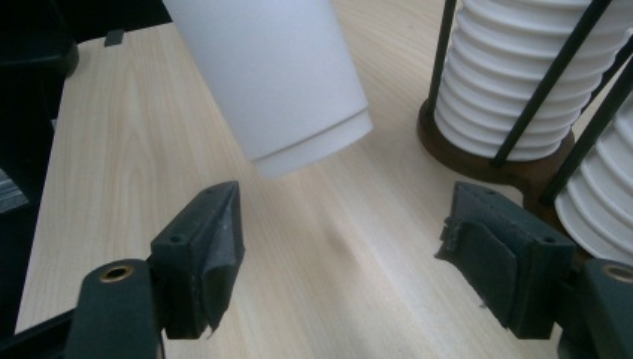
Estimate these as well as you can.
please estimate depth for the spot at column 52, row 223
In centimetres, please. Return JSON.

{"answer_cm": 21.8}

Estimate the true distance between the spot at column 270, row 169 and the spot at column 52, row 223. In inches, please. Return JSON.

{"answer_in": 7.0}

